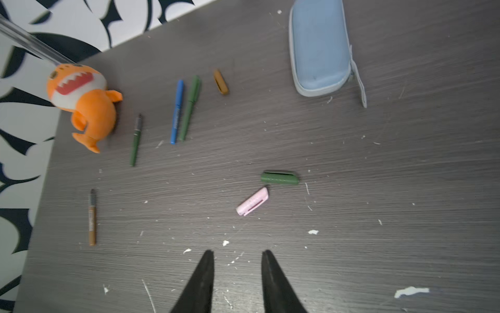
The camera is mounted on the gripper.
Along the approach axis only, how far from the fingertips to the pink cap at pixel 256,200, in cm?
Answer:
Around 16 cm to go.
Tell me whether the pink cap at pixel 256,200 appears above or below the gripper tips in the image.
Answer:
In the image, the pink cap at pixel 256,200 is above the gripper tips.
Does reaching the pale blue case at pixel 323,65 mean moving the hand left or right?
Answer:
Should be right.
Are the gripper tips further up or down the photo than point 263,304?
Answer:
The gripper tips are further up in the photo.
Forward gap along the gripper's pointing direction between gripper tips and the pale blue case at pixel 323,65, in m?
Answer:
Around 0.22 m to go.
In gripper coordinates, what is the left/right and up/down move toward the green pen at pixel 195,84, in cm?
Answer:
You'd move 9 cm left and 5 cm up.
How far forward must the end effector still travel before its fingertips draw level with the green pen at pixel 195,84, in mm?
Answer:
Still 344 mm.
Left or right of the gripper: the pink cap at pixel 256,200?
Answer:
Right.
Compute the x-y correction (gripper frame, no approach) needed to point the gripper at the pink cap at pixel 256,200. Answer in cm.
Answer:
Shift 3 cm right and 9 cm down.
